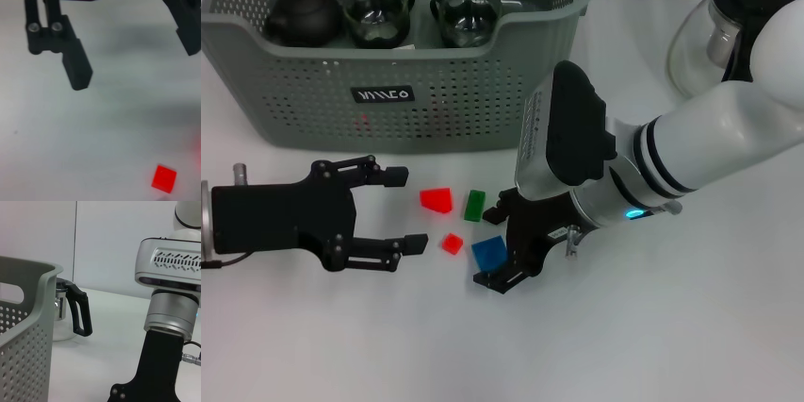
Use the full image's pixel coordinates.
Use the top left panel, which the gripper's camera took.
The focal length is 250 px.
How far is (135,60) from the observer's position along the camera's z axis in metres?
0.28

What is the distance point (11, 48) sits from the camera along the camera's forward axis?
0.30 meters

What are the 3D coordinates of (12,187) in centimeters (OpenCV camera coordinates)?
(-7.0, 6.9, 20.4)

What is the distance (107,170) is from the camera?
209mm

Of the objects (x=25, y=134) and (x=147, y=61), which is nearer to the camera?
(x=25, y=134)

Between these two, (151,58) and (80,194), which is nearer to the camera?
(80,194)

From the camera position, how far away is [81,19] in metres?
0.34

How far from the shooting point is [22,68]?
28.4 cm

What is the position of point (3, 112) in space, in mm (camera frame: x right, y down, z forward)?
(-94, 12, 249)

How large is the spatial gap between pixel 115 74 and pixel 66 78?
0.05 m

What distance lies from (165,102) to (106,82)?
0.06 metres

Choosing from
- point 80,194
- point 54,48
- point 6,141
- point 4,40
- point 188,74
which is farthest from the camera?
point 4,40

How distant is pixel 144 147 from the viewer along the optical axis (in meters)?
0.22

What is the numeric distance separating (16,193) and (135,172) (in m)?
0.10

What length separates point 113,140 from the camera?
225 mm

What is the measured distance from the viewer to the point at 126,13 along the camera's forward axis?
34.0 cm

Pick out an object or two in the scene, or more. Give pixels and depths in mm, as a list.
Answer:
- small red block [163, 179]: 194 mm

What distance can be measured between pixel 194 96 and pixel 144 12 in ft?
0.48
